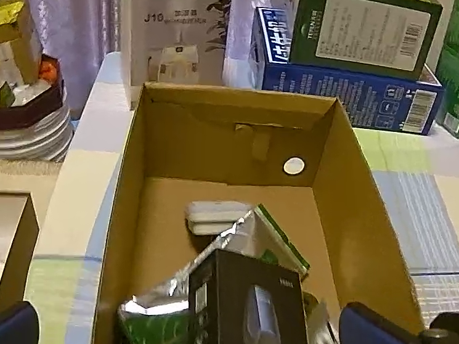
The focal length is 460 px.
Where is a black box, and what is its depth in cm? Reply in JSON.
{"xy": [248, 339], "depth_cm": 29.4}
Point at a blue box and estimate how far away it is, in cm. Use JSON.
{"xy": [374, 100], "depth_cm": 62.6}
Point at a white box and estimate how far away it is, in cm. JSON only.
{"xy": [172, 8], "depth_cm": 55.4}
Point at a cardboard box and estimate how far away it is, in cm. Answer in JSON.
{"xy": [357, 13], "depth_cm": 54.0}
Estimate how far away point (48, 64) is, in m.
1.208
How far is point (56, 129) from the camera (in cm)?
115.9
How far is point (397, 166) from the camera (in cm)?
60.2
